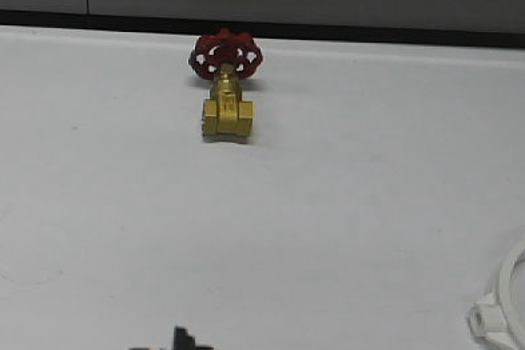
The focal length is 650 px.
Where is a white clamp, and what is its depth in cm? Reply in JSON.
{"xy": [494, 322], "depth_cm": 35.7}
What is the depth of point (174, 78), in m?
0.499
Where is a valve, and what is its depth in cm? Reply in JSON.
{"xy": [225, 56], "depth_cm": 47.3}
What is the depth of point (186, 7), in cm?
52.8
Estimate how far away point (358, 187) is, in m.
0.436
